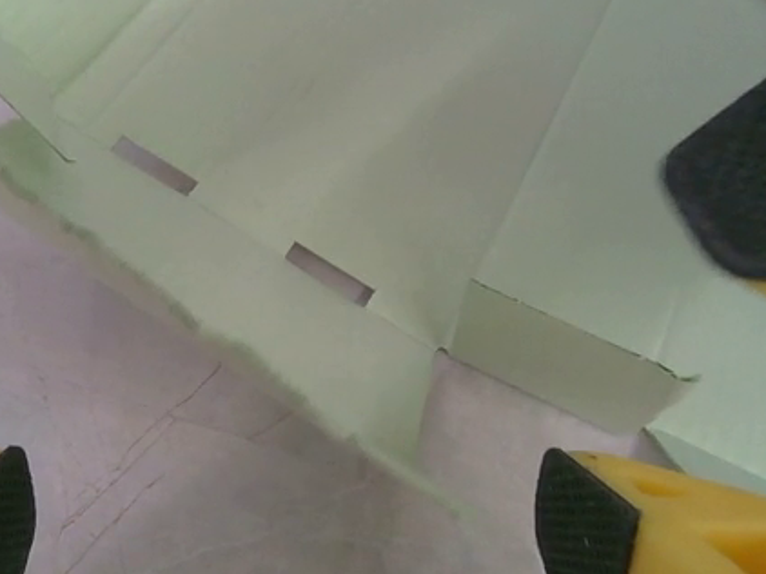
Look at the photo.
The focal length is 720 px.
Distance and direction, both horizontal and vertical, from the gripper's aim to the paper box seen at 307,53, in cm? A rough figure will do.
right 1 / up 3

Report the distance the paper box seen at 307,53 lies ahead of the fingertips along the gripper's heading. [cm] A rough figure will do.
12

